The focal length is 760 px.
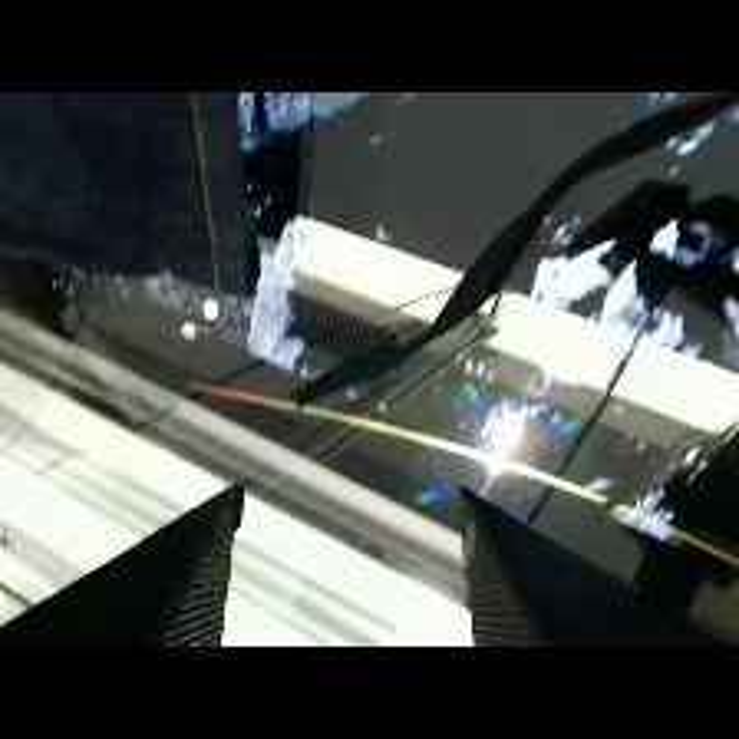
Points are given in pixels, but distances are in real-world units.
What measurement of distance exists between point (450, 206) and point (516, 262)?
2.9cm

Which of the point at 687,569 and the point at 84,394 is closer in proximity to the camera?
the point at 687,569

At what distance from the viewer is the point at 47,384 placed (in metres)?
0.413

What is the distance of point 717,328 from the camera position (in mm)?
223

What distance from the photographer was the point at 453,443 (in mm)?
289

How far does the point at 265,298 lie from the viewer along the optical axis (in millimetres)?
307

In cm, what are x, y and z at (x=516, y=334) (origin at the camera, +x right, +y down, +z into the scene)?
(6.6, -2.6, 25.6)

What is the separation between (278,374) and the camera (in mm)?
322

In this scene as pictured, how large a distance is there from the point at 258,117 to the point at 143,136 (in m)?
0.051

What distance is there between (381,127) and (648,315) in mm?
105

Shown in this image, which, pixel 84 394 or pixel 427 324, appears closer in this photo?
pixel 427 324

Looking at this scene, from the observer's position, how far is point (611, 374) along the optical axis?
0.245 meters

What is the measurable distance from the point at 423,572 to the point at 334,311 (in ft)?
0.385

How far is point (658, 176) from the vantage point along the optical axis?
21.6 centimetres

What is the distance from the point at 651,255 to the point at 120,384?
10.08 inches

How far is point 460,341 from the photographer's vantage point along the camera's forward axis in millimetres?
269

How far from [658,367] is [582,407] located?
0.092 feet

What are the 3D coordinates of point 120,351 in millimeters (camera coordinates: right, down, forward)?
(-99, -29, 372)

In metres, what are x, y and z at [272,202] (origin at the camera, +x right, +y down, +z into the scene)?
(-0.019, -0.078, 0.285)

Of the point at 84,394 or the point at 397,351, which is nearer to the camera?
the point at 397,351

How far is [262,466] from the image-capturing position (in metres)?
0.349
